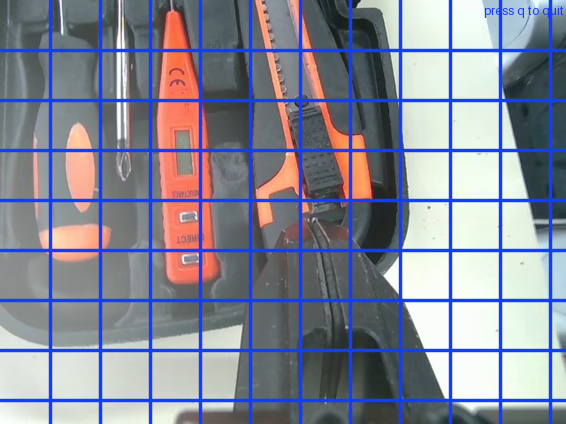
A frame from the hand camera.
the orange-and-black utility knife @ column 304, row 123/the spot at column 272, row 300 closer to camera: The spot at column 272, row 300.
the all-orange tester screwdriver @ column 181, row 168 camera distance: 12.0cm.
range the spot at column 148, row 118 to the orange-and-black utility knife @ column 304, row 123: 6.1cm.
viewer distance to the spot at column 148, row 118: 13.4cm.
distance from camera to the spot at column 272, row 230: 11.1cm.
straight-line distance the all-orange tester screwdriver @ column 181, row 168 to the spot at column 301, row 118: 4.4cm.
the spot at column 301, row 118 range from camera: 11.7cm.
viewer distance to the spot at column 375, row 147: 12.4cm.
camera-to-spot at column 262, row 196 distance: 11.4cm.
